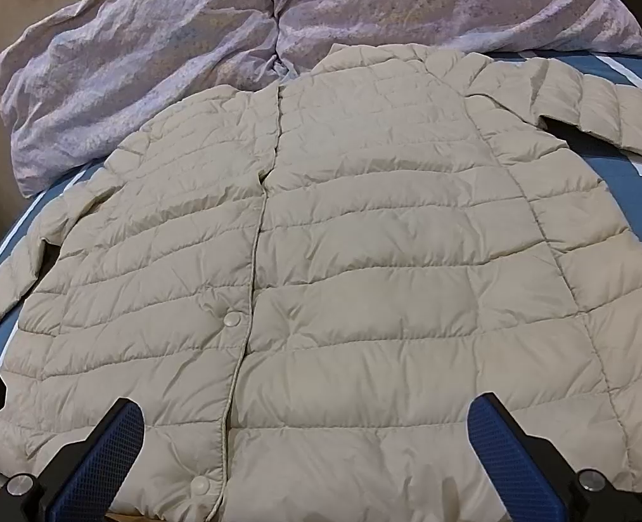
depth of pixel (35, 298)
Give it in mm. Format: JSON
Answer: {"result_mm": 318}
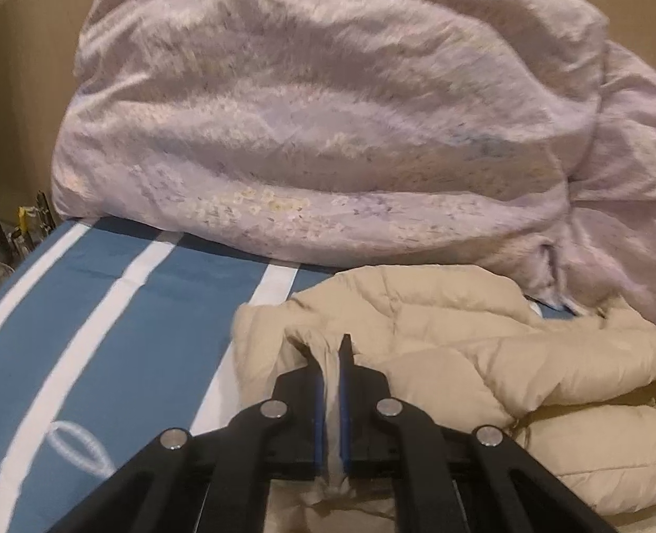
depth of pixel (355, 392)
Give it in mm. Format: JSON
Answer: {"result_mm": 85}
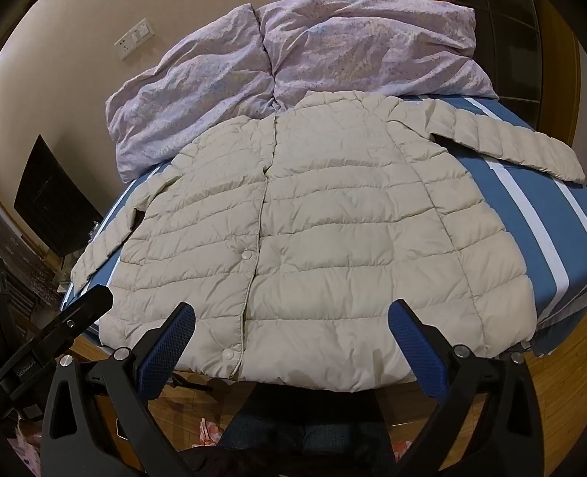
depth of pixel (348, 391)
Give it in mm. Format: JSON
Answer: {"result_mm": 136}
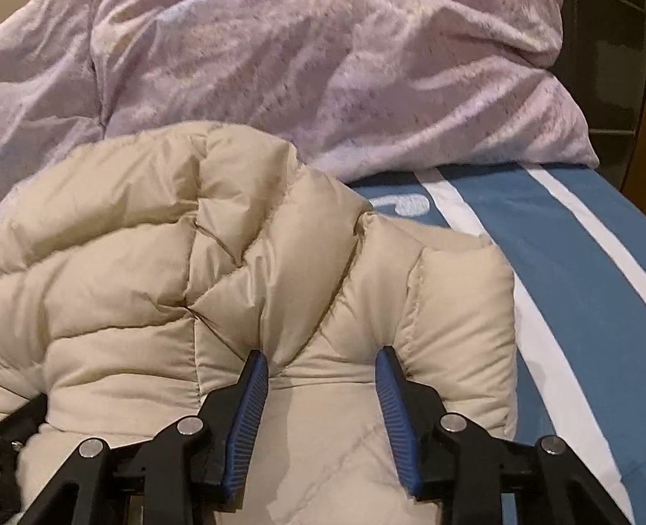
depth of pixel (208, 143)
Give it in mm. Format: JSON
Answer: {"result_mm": 130}
